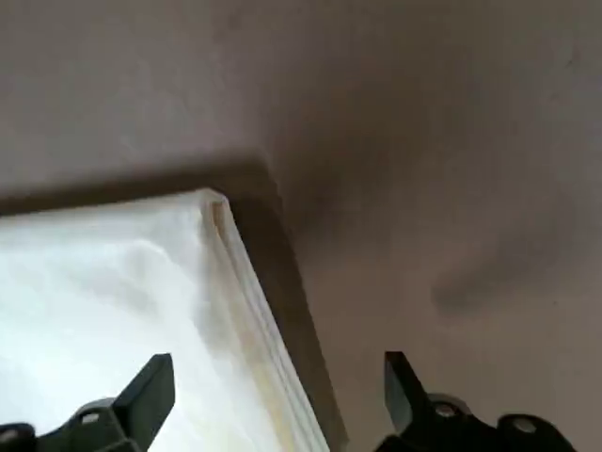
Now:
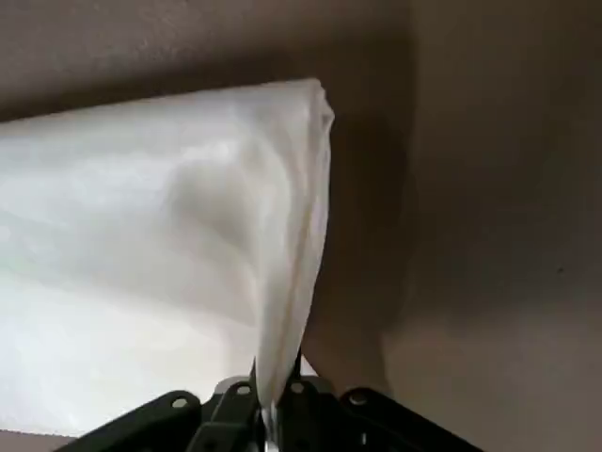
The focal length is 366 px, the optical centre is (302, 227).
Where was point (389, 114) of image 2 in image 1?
[269, 205]
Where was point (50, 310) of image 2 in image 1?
[57, 334]
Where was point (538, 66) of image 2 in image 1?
[343, 182]
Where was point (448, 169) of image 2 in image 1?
[311, 236]
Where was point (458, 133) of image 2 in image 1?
[311, 216]
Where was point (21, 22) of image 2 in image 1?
[46, 152]
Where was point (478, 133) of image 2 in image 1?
[322, 216]
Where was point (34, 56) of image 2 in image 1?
[53, 170]
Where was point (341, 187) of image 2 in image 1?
[250, 247]
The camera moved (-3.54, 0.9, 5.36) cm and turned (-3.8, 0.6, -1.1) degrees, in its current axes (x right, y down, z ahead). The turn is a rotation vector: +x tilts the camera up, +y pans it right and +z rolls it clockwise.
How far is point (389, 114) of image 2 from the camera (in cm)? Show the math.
In image 1: (269, 205)
Lens distortion: small
With the camera's turn undone = (269, 205) rotated by (3.8, -0.6, 1.1) degrees = (266, 180)
Disparity in x = 266 - 389 = -123 px
Pixels from centre = 266 - 302 = -36 px
Depth = (focal length * move right - pixels from centre * move ahead) / disparity = (366 * (-3.54) - (-36) * 5.36) / (-123) = (-1295.64 - (-192.96)) / (-123) = -1102.68 / (-123) = 9.0 cm
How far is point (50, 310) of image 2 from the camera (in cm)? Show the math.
In image 1: (57, 334)
Lens distortion: small
With the camera's turn undone = (57, 334) rotated by (3.8, -0.6, 1.1) degrees = (54, 304)
Disparity in y = 304 - 310 = -6 px, too small to triangulate
Estimated depth ≈ 16.9 cm
